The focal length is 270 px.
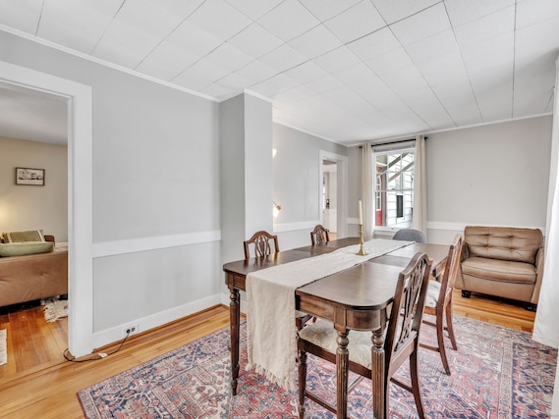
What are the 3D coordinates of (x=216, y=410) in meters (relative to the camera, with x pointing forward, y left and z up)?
(1.58, 0.37, -1.19)

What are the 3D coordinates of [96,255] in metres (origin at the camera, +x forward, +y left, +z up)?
(2.26, 1.54, -0.39)

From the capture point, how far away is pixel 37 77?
6.41 feet

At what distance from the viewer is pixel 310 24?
1.80 meters

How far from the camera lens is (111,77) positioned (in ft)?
7.66

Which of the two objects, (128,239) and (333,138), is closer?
(128,239)

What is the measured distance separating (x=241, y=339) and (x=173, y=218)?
1367 millimetres

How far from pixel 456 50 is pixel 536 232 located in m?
2.81

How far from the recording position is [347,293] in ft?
4.29

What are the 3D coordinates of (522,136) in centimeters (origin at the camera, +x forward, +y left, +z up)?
(378, -342, 103)

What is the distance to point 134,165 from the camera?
8.16 ft

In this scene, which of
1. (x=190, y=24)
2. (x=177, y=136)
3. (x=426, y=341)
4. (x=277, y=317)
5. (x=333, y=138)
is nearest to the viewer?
(x=277, y=317)

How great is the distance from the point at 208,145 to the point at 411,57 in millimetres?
2143

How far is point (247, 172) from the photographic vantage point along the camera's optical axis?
2.91 meters

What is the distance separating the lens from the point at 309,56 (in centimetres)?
220

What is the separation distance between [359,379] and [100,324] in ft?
7.00

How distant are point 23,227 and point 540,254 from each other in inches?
308

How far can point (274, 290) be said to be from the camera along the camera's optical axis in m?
1.49

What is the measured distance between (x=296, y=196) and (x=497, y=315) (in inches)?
112

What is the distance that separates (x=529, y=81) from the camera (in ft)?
8.69

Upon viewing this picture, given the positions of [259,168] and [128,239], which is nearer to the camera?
[128,239]

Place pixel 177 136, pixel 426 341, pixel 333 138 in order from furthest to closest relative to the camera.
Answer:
pixel 333 138 > pixel 177 136 > pixel 426 341

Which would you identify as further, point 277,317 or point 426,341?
point 426,341
